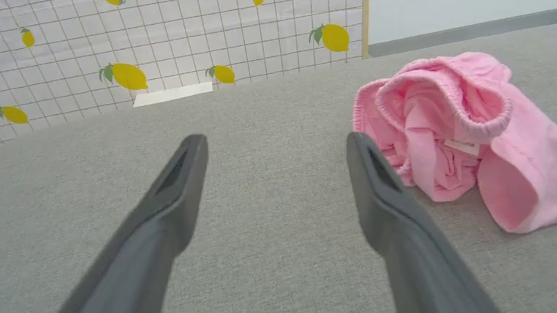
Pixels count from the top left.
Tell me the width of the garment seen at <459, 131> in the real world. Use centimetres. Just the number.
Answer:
9.9
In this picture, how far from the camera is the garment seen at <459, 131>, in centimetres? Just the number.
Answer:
23.6
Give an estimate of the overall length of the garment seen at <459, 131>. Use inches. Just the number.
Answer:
6.2
